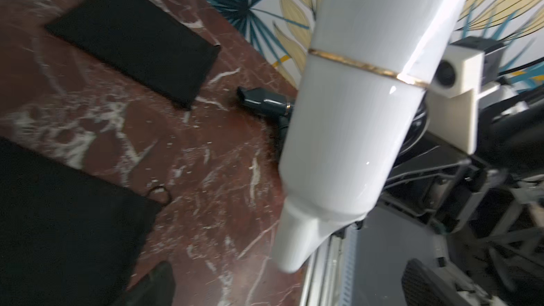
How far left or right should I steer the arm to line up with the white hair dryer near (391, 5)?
Roughly 4 centimetres to the right for the white hair dryer near (391, 5).

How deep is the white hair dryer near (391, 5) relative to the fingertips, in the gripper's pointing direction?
Approximately 4 centimetres.

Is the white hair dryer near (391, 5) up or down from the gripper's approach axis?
For pointing at the white hair dryer near (391, 5), the required vertical shift in the gripper frame is up.

